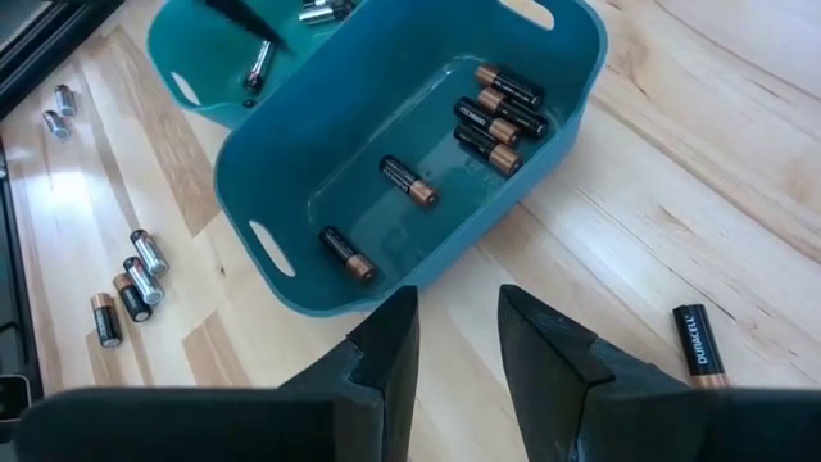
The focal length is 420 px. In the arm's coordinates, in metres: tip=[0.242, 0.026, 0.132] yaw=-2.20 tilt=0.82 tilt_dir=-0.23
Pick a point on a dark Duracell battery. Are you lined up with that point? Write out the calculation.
Dark Duracell battery: pixel (354, 261)
Where the gripper would land if it went straight down: (533, 357)
Offset right in the picture ≈ -0.105 m
Offset up in the picture ≈ 0.062 m
Picture right, in the arm's axes = (cos(yaw), sin(yaw)) = (cos(-2.20), sin(-2.20)) = (-0.589, -0.808)
Picture up, in the arm's axes = (-sin(yaw), cos(yaw)) = (0.808, -0.589)
Move = offset right · picture right + offset up · picture up = -0.105 · (-0.589, -0.808) + 0.062 · (0.808, -0.589) = (0.112, 0.048) m
Target = tip + move = (0.242, 0.026) + (0.112, 0.048) = (0.354, 0.074) m
Distance to move = √(0.112² + 0.048²) = 0.122 m
Lined up (within 0.02 m)? 0.122 ≥ 0.02, so no
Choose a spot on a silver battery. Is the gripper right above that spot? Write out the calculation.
Silver battery: pixel (146, 284)
Where the gripper would land if it went straight down: (533, 357)
Offset right in the picture ≈ -0.297 m
Offset up in the picture ≈ 0.065 m
Picture right, in the arm's axes = (cos(yaw), sin(yaw)) = (cos(-2.20), sin(-2.20)) = (-0.589, -0.808)
Picture up, in the arm's axes = (-sin(yaw), cos(yaw)) = (0.808, -0.589)
Move = offset right · picture right + offset up · picture up = -0.297 · (-0.589, -0.808) + 0.065 · (0.808, -0.589) = (0.227, 0.202) m
Target = tip + move = (0.242, 0.026) + (0.227, 0.202) = (0.469, 0.228) m
Distance to move = √(0.227² + 0.202²) = 0.304 m
Lined up (within 0.02 m)? 0.304 ≥ 0.02, so no
